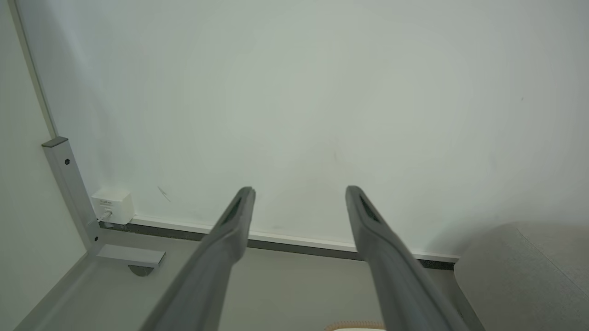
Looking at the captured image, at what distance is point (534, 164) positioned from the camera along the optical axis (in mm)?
607

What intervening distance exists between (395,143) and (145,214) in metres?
0.791

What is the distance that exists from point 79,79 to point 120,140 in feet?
0.544

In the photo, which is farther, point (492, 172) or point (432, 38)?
point (492, 172)

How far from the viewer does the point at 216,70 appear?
0.503 meters

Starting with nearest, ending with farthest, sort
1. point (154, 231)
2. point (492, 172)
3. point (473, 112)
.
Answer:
point (473, 112) → point (492, 172) → point (154, 231)

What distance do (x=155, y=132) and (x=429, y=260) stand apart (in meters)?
0.968

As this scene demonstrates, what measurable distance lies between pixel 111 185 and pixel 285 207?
533 mm

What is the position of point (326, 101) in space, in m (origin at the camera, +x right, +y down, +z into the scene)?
(0.073, -0.176, 0.534)

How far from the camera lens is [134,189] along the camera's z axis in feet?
2.195

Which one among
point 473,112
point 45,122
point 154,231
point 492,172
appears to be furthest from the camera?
point 154,231

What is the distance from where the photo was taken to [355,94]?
52.5cm

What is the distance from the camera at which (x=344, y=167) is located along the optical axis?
621 mm

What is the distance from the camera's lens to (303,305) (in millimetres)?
624

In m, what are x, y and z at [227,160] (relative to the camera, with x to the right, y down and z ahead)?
(-0.189, -0.041, 0.617)

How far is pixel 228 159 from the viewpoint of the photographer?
61.5cm

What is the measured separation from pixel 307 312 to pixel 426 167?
518 millimetres

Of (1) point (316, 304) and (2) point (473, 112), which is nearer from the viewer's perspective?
(2) point (473, 112)

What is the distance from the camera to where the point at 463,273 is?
24.85 inches

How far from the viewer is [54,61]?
1.624ft

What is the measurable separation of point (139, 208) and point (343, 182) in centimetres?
64.6

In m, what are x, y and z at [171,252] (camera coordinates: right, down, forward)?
(-0.395, 0.248, 0.706)

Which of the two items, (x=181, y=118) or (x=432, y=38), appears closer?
(x=432, y=38)
